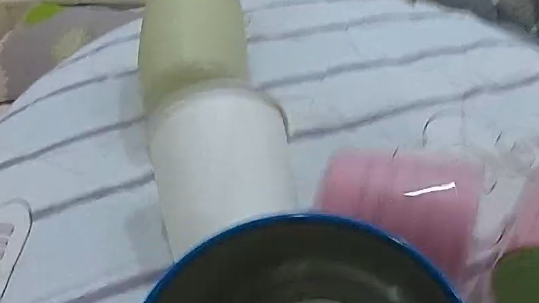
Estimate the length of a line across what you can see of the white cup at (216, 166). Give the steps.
Real size ~ 6.0 cm
Opposite edges: (156, 179), (286, 152)
Size in the image = sqrt((286 - 156)**2 + (179 - 152)**2) = 133 px
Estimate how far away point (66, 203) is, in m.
0.226
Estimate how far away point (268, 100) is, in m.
0.191
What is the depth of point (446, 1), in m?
0.761
